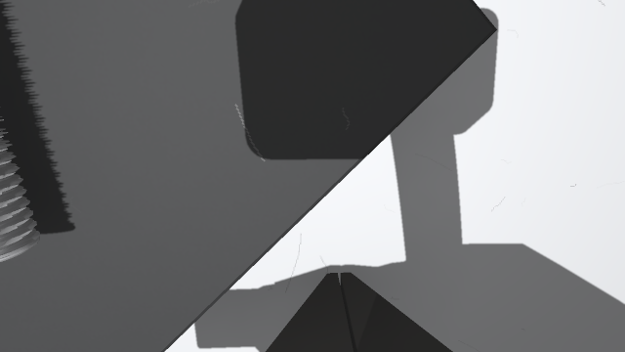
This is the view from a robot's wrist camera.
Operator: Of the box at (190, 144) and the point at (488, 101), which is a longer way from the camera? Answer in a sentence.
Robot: My answer is the point at (488, 101).
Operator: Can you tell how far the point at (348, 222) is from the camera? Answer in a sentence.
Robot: I'd say 114 millimeters.
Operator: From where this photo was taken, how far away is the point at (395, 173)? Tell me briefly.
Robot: Roughly 110 millimeters from the viewpoint.
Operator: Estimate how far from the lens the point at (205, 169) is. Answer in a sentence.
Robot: The depth is 64 millimeters.
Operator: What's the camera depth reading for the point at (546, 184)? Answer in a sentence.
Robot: I'd say 112 millimeters.
